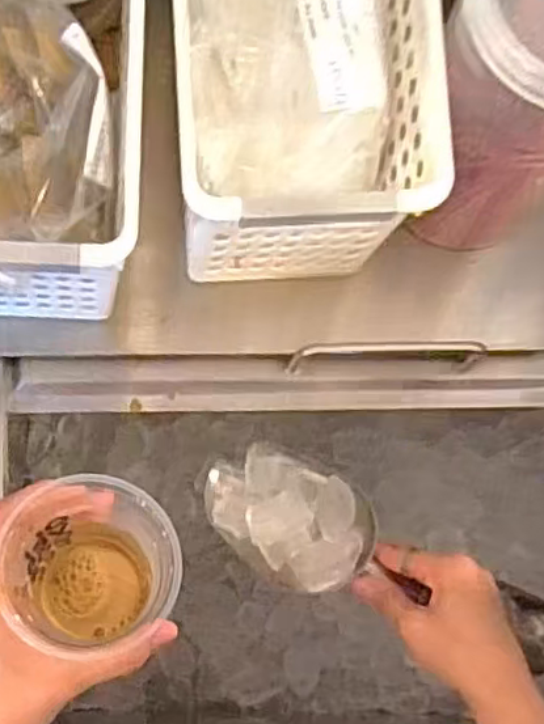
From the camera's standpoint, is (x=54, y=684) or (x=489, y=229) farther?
(x=489, y=229)

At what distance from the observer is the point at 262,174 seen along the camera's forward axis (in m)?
0.46

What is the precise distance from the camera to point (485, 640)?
0.47 metres

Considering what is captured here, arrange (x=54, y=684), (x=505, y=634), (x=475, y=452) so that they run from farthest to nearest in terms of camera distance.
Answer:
1. (x=475, y=452)
2. (x=505, y=634)
3. (x=54, y=684)

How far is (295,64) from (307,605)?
1.722 ft

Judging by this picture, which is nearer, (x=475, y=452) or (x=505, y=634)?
(x=505, y=634)

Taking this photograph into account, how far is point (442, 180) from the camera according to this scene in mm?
434

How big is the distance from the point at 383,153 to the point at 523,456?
0.38m

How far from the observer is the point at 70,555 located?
1.478 feet

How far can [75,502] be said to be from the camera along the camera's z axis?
392mm

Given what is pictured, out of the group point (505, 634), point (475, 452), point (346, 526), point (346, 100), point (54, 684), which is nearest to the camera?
point (54, 684)

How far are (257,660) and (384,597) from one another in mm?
298

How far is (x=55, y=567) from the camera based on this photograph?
44.7 centimetres

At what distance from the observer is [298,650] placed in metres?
0.76

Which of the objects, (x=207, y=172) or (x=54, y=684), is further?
(x=207, y=172)

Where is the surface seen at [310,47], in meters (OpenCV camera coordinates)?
(0.013, -0.144, 0.425)

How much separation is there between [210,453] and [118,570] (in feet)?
1.08

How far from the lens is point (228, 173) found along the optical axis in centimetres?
46.4

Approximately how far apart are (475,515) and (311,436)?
17.2cm

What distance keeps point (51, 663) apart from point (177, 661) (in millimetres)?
437

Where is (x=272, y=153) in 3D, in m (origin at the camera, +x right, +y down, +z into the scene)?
(-0.004, -0.106, 0.460)

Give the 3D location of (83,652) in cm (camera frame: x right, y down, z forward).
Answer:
(-9.1, 14.2, 35.0)

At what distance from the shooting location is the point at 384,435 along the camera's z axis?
785mm
